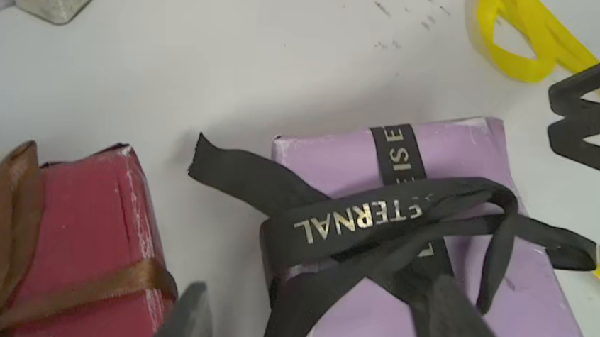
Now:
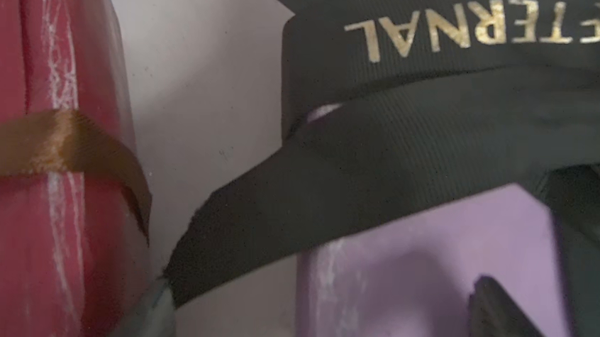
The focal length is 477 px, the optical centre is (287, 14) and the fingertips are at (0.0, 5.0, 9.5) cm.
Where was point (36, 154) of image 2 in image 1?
[138, 281]
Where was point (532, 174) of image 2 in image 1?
[386, 277]
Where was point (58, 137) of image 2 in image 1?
[147, 272]
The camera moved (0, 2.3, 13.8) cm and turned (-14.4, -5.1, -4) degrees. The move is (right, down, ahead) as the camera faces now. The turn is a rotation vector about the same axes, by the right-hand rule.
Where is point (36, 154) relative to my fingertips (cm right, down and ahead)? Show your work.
Match in image 1: (138, 281)
Lens distortion: small
Without the rotation = (138, 281) rotated by (14.4, 5.1, 4) degrees = (183, 128)
Disparity in x = 183 - 36 = 147 px
Pixels from centre = 183 - 287 = -104 px
Depth = (focal length · move right - pixels from centre · move ahead) / disparity = (477 · 0 - (-104) · 13.8) / 147 = (0 - (-1435.2)) / 147 = 1435.2 / 147 = 9.8 cm
Right of the camera ≈ -5.2 cm
Down from the camera ≈ 2.7 cm
From the fingertips = (right, down, depth) - fingertips = (-5.2, 2.7, 9.8) - (0.0, 5.0, 9.5) = (-5.2, -2.3, 0.3) cm
If I closed now, would that point be between the fingertips? no
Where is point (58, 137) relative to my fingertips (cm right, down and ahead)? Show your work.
Match in image 1: (147, 272)
Lens distortion: small
Without the rotation = (147, 272) rotated by (14.4, 5.1, 4) degrees = (191, 122)
Disparity in x = 191 - 58 = 133 px
Pixels from centre = 191 - 287 = -96 px
Depth = (focal length · move right - pixels from centre · move ahead) / disparity = (477 · 0 - (-96) · 13.8) / 133 = (0 - (-1324.8)) / 133 = 1324.8 / 133 = 10.0 cm
Right of the camera ≈ -4.8 cm
Down from the camera ≈ 2.4 cm
From the fingertips = (right, down, depth) - fingertips = (-4.8, 2.4, 10.0) - (0.0, 5.0, 9.5) = (-4.8, -2.6, 0.5) cm
If I closed now, would that point be between the fingertips? no
